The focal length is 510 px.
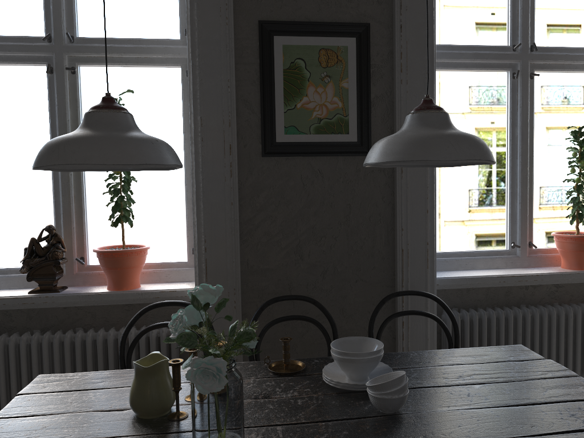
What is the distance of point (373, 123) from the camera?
241 cm

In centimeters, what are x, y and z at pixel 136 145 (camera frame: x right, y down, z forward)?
(-44, -18, 125)

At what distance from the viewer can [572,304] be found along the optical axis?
2.78 meters

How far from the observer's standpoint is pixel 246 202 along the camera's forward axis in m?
2.35

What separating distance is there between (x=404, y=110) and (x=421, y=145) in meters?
1.12

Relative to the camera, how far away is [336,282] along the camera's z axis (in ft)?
7.97

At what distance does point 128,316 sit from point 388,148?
175cm

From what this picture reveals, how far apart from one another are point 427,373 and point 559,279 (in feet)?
4.49

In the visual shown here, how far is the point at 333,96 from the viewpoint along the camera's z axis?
7.77 ft

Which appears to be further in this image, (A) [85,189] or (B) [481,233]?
(B) [481,233]

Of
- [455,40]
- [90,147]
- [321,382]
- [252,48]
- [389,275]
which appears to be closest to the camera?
[90,147]

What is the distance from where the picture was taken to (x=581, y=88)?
6.78m

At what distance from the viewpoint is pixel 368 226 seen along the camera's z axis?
2434mm

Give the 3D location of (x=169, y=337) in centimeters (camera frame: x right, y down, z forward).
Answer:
(-37, 30, 130)

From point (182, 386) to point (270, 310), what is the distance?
0.73 meters

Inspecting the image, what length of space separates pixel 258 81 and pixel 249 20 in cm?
27

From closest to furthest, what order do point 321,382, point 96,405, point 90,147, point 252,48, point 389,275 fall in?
point 90,147, point 96,405, point 321,382, point 252,48, point 389,275

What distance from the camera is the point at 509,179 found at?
294 centimetres

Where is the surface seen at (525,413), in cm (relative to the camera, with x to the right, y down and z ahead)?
(62, 56, 147)

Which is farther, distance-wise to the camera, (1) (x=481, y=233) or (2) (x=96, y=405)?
(1) (x=481, y=233)

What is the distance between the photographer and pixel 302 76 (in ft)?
7.69

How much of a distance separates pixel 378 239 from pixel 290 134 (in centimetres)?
66

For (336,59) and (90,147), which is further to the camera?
(336,59)
